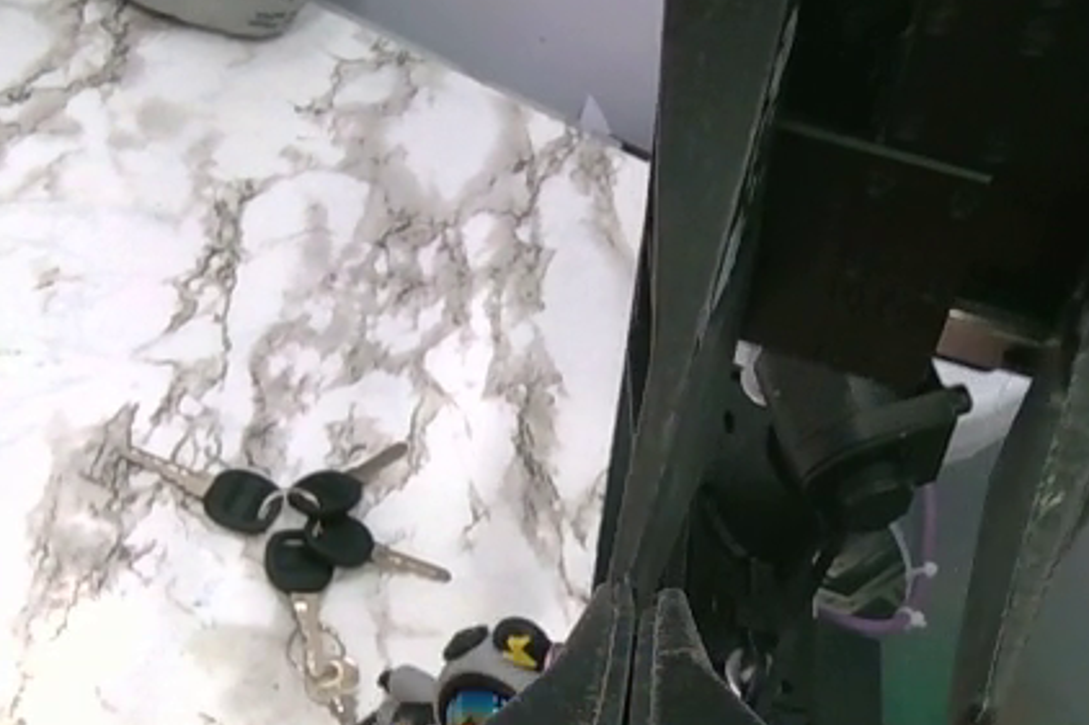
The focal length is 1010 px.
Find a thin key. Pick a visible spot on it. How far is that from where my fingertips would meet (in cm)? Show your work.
Where the fingertips would meet: at (642, 614), depth ≈ 14.9 cm
Thin key: at (241, 499), depth ≈ 40.4 cm
Ahead = object depth - fingertip depth = 40.4 - 14.9 = 25.5 cm
Right of the fingertips ≈ -17.2 cm
Down from the fingertips ≈ -1.4 cm
Distance = √(ahead² + right² + down²) = √(25.5² + (-17.2)² + (-1.4)²) = 30.8 cm
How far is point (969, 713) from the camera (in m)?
0.149
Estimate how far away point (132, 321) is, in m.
0.425
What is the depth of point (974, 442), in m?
0.437
